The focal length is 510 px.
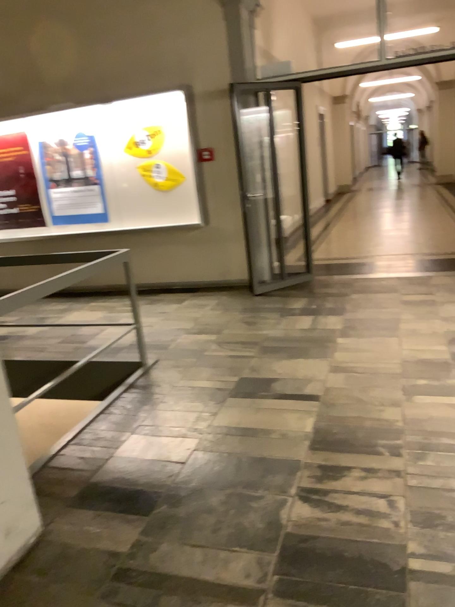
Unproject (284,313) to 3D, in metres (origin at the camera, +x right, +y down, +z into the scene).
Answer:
(0.52, 0.10, 4.73)

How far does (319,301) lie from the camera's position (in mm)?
4938

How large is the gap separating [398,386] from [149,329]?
94.8 inches

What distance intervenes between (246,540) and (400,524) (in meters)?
0.60

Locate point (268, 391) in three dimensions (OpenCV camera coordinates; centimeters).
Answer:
(25, 57, 321)

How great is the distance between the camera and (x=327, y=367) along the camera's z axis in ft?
11.3

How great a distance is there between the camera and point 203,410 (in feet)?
10.0

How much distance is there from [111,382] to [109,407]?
82 cm

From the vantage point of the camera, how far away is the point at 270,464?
244 cm

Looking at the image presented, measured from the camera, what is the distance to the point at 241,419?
2.89 m

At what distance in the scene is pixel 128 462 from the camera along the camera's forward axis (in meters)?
2.59

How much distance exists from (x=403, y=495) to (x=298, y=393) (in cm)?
108

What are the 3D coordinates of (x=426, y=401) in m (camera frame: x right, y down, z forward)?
(1.11, 0.56, 2.85)

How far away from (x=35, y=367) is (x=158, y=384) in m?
1.37

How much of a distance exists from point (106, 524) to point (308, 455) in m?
0.98

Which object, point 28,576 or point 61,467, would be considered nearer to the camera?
point 28,576

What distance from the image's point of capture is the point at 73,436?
2.89 meters

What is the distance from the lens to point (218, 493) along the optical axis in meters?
2.28

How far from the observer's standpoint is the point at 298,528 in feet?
6.59
